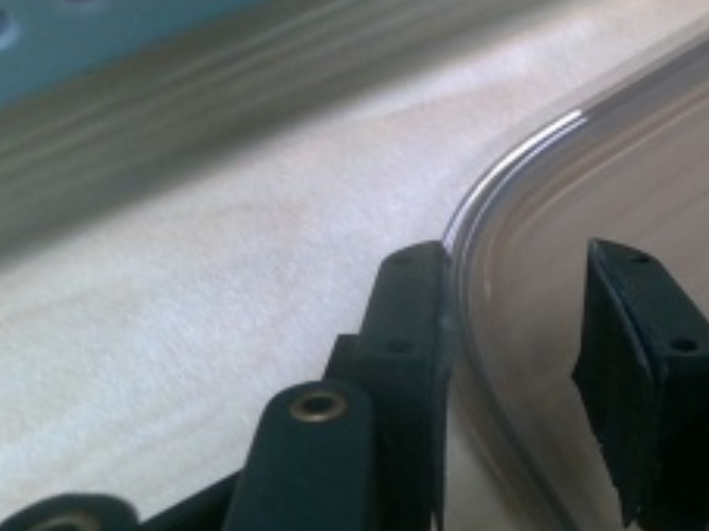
point 1,379 depth value ... 11.4 centimeters
point 460,67 z distance from camera ... 12.7 centimeters
camera-to-point 92,145 distance ... 12.2 centimeters
range point 179,176 to point 242,260 ... 1.8 centimeters
point 660,360 depth ... 6.9 centimeters
point 242,260 depth value ... 11.9 centimeters
range point 92,145 to point 198,485 ... 6.0 centimeters
